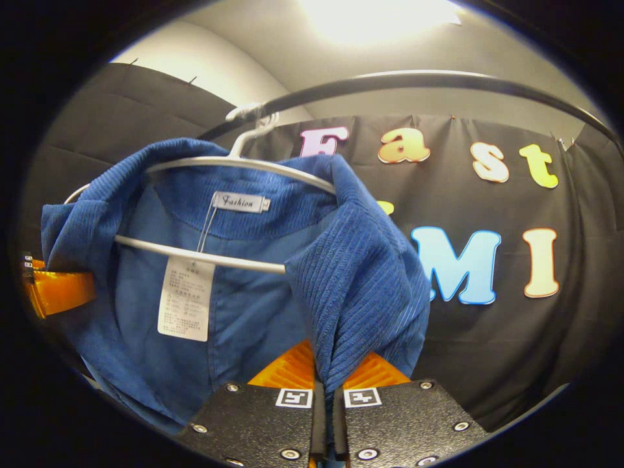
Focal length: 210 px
Question: Are the camera and pixel (308, 123) separated by more than 500 mm?
1: No
2: Yes
Answer: 2

Question: Can you estimate how far pixel (266, 209) is from pixel (308, 123)?
1: 697 mm
2: 1200 mm
3: 235 mm
4: 405 mm
Answer: 2

Question: Camera distance of pixel (421, 192)?
1: 735 mm
2: 1488 mm
3: 1045 mm
Answer: 1

Question: What's the depth to pixel (296, 387)?
1: 34 mm
2: 329 mm
3: 155 mm
4: 73 mm
Answer: 4

Question: Tell me the distance from the viewpoint to pixel (266, 209).
1: 86 mm
2: 190 mm
Answer: 2

Question: is pixel (364, 157) further away than 400 mm from cam
1: No
2: Yes
Answer: 2

